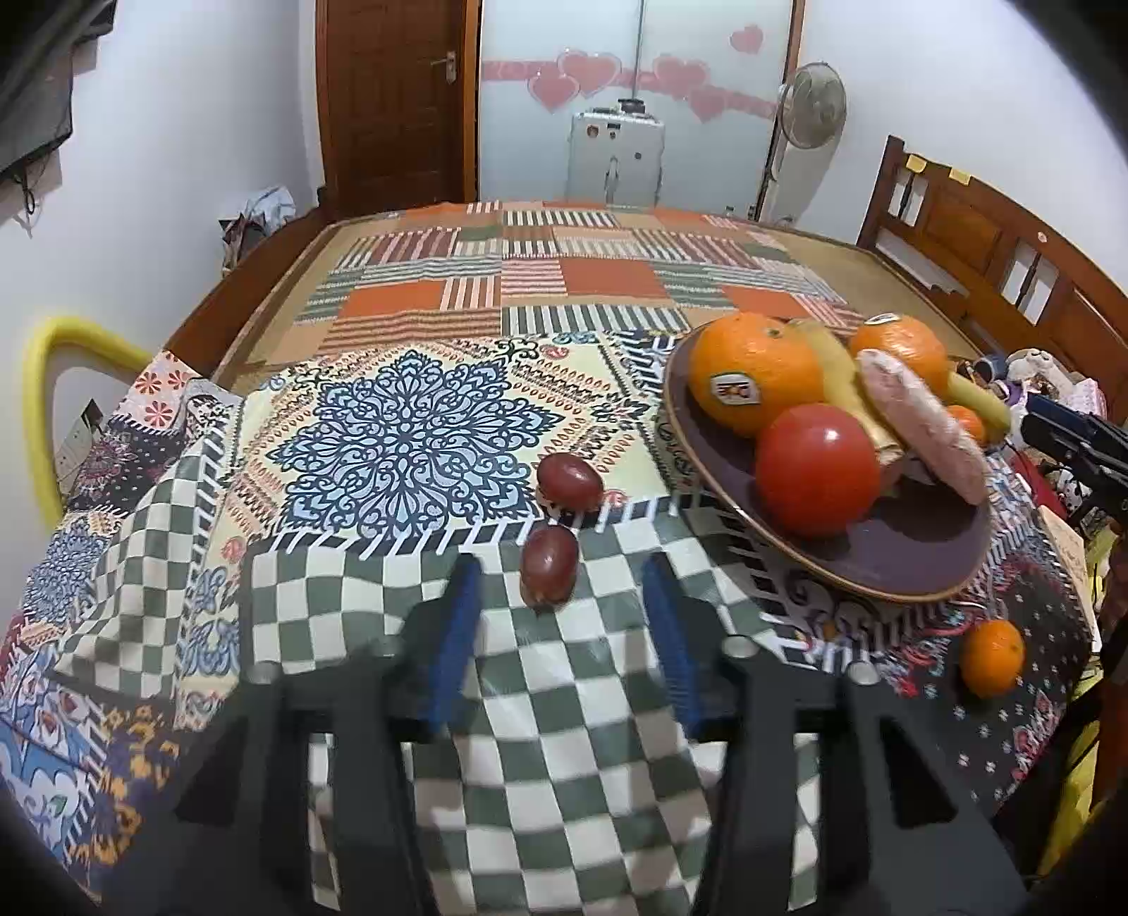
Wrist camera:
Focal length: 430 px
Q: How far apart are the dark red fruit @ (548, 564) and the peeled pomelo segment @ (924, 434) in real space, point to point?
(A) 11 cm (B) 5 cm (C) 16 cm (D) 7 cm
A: C
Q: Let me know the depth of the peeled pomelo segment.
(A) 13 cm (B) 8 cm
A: A
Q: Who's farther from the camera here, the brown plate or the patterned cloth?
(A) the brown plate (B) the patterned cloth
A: A
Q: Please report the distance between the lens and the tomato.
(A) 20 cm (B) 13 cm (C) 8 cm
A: B
